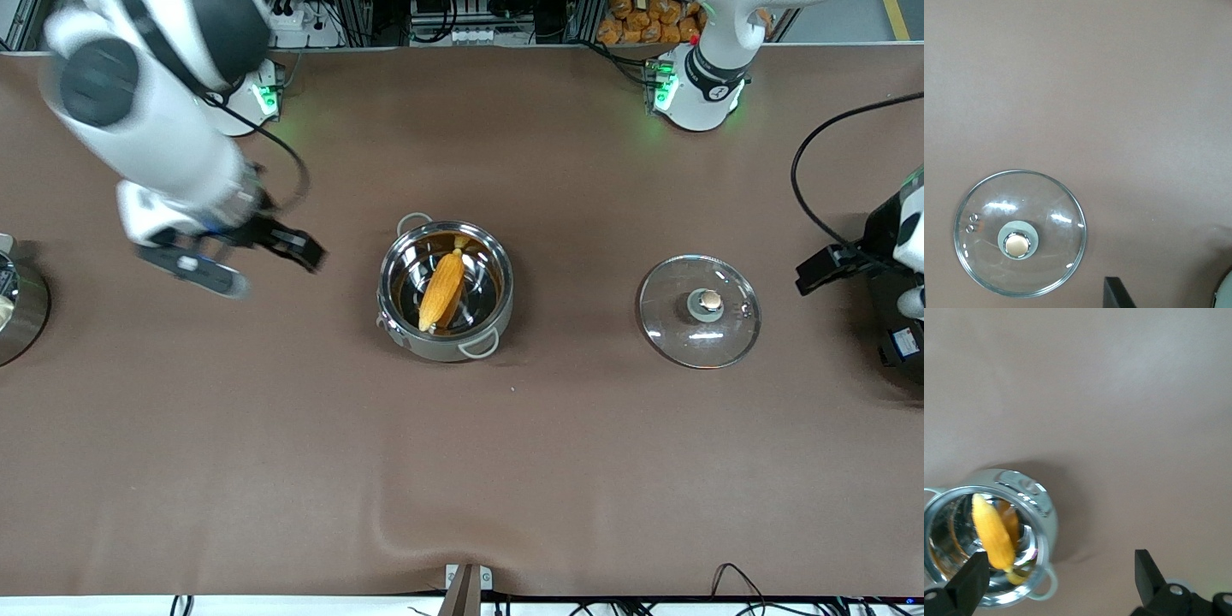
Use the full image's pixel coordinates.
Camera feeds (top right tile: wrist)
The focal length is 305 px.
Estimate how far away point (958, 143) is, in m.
0.542
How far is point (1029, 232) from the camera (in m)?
0.523
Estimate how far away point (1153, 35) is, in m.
0.520
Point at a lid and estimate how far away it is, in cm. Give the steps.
Pixel: (985, 246)
Endpoints: (954, 233), (1086, 233)
Span in pixels = 1086 − 954 = 132 px
True span ≈ 24.4 cm
Distance = focal length × true span / span in pixels = 305 × 24.4 / 132 = 56.4 cm
